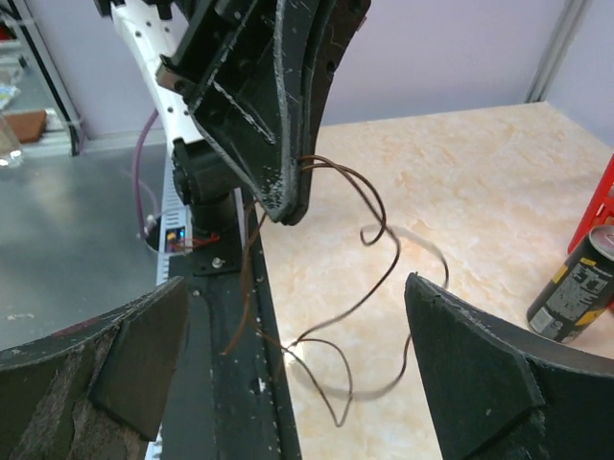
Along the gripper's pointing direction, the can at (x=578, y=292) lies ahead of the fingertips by 12 cm.
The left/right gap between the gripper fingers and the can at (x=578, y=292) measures 28 cm right.
